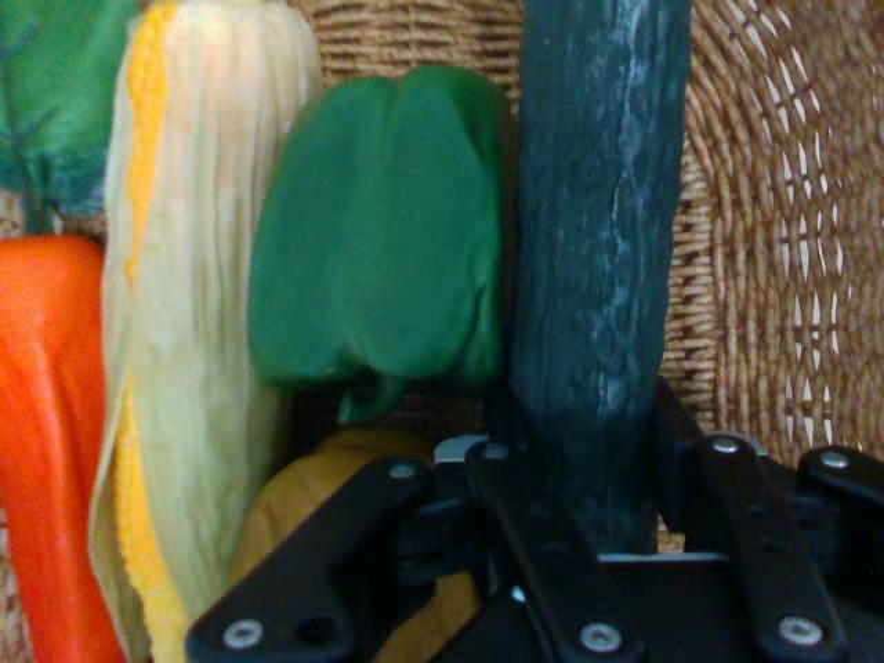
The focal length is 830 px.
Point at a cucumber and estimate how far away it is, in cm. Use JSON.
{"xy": [601, 275], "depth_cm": 16.3}
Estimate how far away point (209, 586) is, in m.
0.200
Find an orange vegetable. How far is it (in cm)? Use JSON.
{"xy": [50, 456], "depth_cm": 21.3}
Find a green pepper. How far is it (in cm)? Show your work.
Pixel: (381, 264)
Edges: (371, 420), (388, 79)
Span in pixels = sqrt((388 - 371)**2 + (420 - 79)**2) = 341 px
True span ~ 7.9 cm
Depth = focal length * true span / span in pixels = 830 * 7.9 / 341 = 19.2 cm
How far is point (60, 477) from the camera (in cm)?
21.2
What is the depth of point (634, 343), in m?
0.167
